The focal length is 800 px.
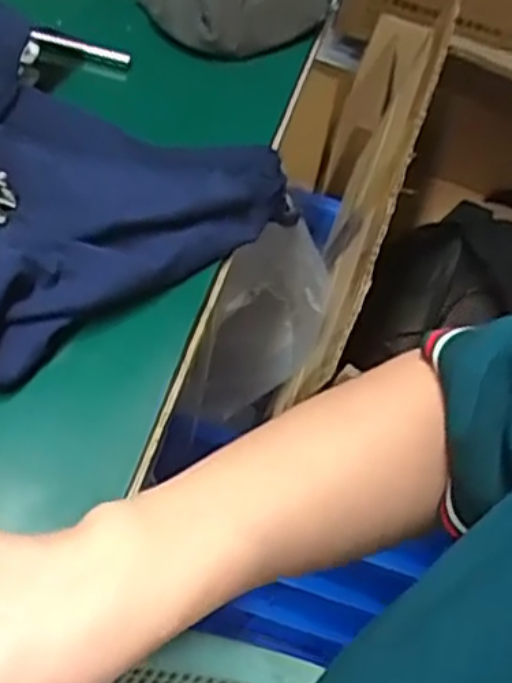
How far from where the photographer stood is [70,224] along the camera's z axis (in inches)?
15.41

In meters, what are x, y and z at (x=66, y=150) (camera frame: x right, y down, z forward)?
(-0.103, -0.101, 0.436)

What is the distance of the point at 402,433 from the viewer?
0.341m

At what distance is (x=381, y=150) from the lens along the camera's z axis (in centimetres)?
69.8

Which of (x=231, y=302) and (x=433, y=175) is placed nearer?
(x=231, y=302)

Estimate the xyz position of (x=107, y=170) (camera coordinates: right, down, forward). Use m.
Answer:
(-0.079, -0.089, 0.430)

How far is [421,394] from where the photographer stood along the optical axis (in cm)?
35.6

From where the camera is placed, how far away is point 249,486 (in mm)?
304

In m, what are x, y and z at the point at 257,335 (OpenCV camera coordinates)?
(0.000, -0.003, 0.648)

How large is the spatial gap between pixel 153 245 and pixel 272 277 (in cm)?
26.7

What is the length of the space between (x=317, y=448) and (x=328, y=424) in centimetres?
1.7

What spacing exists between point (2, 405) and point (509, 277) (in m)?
0.542

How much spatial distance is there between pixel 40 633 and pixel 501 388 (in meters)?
0.183

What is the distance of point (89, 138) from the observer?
0.441m

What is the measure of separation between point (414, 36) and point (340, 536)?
2.577 feet

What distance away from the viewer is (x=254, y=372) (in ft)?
2.070

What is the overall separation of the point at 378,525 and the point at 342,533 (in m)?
0.018

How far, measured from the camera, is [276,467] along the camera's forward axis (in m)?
0.317

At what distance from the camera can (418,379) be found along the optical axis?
1.183 ft
